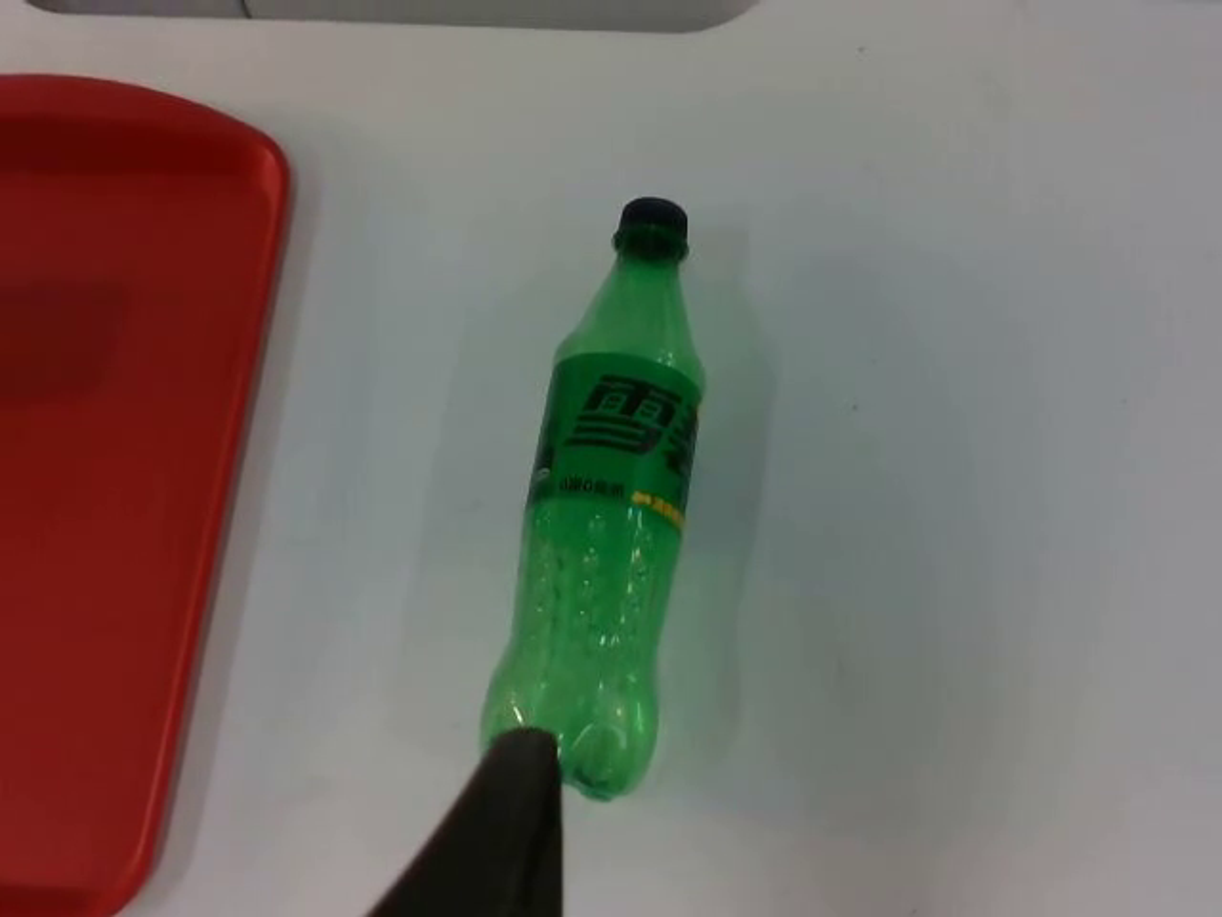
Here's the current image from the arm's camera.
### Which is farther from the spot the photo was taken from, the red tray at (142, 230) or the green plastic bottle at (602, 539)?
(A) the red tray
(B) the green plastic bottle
A

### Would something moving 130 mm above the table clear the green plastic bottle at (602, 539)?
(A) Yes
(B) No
A

